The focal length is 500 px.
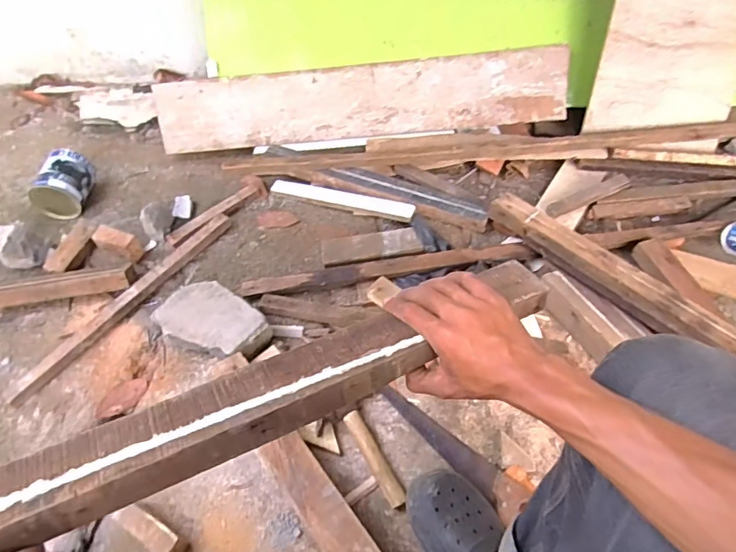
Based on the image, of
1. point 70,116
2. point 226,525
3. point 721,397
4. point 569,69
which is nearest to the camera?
point 721,397

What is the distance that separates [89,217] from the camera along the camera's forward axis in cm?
121.6

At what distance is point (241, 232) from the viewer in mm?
1171

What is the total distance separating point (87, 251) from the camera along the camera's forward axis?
45.98 inches

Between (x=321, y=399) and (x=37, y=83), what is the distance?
163.6 cm

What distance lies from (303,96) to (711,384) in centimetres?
109.9

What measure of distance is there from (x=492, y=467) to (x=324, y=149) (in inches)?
31.72

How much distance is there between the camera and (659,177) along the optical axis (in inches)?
46.28

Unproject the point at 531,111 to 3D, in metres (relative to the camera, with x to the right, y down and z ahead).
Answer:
(0.394, -0.396, 1.213)

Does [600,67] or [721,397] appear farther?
[600,67]

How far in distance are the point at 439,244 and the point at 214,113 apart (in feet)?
2.177

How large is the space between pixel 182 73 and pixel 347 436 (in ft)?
3.924

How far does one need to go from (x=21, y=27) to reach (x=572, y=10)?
5.047ft

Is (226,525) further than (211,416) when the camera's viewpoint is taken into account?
Yes

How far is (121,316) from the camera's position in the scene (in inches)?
41.22

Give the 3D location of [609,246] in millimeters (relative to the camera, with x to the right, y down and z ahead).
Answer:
(503, -61, 1050)

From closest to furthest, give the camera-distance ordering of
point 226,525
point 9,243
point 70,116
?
1. point 226,525
2. point 9,243
3. point 70,116

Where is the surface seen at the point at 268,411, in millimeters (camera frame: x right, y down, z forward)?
(-80, 108, 404)

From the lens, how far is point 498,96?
121.2cm

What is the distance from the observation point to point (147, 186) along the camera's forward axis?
1.293 m

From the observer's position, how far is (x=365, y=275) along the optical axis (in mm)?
1045

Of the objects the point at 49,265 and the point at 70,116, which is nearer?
the point at 49,265

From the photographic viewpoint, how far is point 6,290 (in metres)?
1.037
